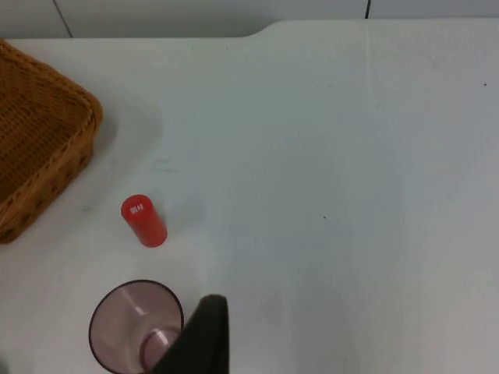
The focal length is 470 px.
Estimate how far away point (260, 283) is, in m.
0.46
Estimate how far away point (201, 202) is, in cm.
50.7
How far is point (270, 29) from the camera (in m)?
0.63
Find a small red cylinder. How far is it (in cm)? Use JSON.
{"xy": [144, 220], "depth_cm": 43.6}
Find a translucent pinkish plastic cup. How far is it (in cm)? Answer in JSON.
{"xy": [136, 328], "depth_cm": 42.0}
